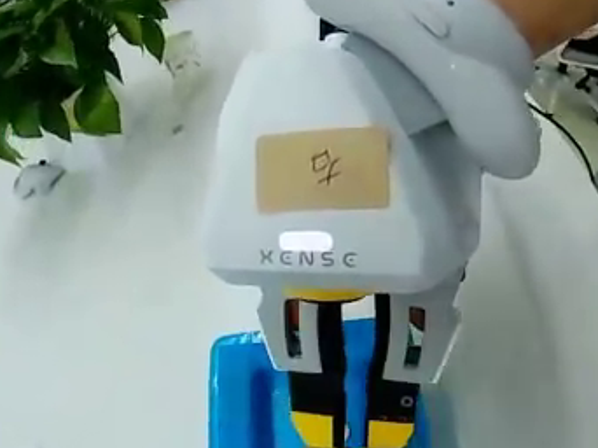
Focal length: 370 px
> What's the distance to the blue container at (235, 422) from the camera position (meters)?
0.203 meters
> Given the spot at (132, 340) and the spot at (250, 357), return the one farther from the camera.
The spot at (132, 340)
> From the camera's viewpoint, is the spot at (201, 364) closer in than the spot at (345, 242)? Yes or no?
No
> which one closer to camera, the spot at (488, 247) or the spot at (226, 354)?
The spot at (226, 354)
